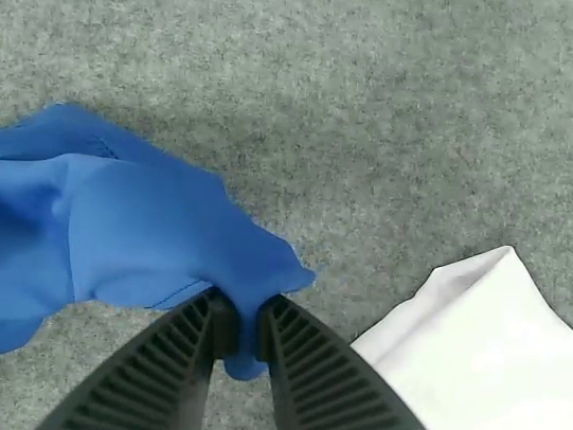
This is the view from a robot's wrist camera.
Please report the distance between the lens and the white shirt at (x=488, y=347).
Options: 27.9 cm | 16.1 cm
27.9 cm
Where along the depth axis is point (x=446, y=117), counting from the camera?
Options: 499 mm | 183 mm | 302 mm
302 mm
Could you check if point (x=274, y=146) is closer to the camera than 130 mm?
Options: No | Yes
No
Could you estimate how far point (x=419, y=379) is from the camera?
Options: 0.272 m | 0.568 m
0.272 m
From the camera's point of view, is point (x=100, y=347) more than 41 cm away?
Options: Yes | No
No
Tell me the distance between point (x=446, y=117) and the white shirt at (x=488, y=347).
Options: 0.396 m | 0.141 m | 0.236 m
0.141 m
